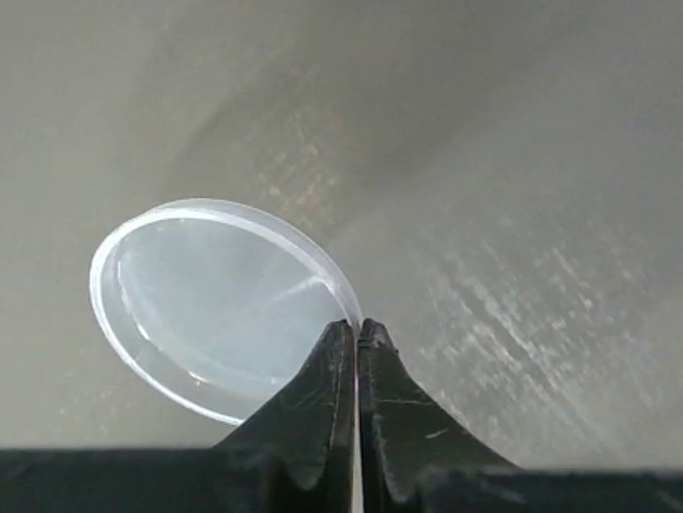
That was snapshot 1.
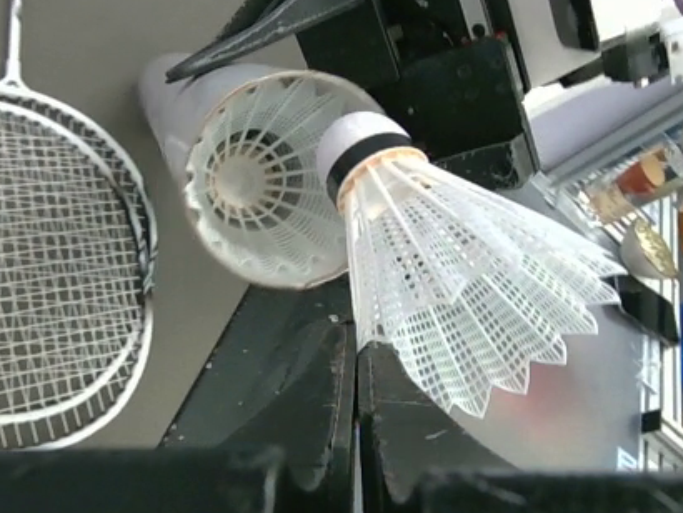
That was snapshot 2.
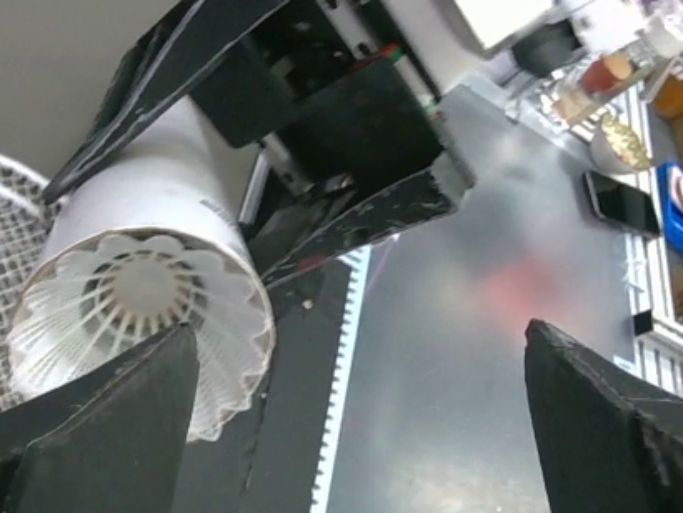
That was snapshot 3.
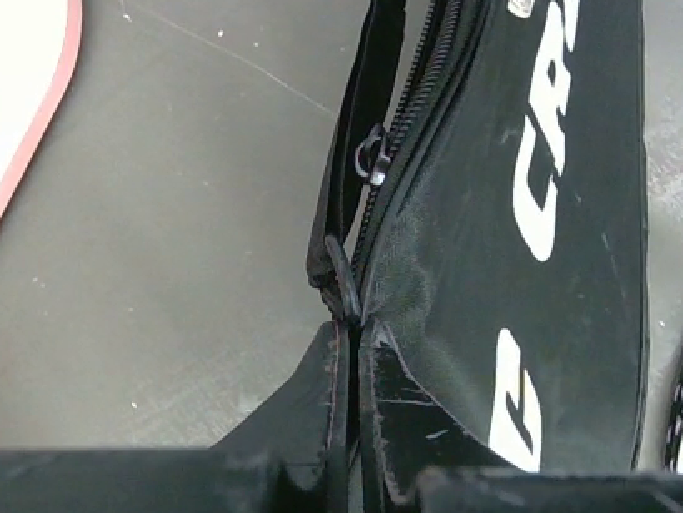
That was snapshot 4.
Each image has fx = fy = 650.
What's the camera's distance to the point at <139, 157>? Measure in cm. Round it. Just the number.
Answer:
36
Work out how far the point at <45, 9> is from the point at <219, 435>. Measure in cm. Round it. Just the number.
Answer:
24
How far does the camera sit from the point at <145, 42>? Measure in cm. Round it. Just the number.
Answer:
35
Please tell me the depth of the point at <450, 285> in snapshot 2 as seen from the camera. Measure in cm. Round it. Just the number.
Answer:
15
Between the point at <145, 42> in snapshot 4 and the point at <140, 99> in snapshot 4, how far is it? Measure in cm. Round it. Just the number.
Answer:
3
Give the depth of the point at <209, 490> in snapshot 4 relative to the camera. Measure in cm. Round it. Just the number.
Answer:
3
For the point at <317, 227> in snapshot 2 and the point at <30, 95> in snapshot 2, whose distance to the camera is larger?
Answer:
point at <30, 95> in snapshot 2
